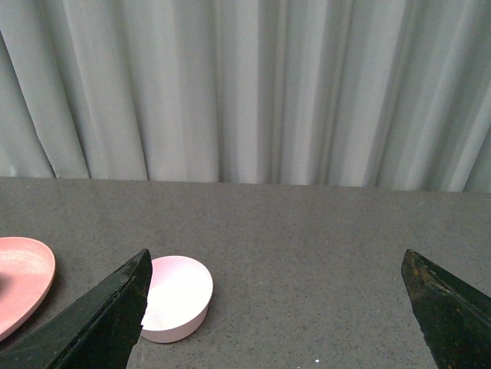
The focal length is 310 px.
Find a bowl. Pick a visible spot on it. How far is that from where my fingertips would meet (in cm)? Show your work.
Where the fingertips would meet: pixel (269, 257), depth ≈ 10.0 cm
Bowl: pixel (180, 297), depth ≈ 44.4 cm
Forward = object depth − fingertip depth = 44.4 − 10.0 = 34.4 cm
Right of the fingertips ≈ -10.3 cm
Down from the fingertips ≈ 13.6 cm
Distance = √(forward² + right² + down²) = √(34.4² + (-10.3)² + 13.6²) = 38.4 cm
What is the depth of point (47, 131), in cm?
67.6
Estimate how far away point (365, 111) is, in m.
0.659
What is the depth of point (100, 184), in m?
0.730
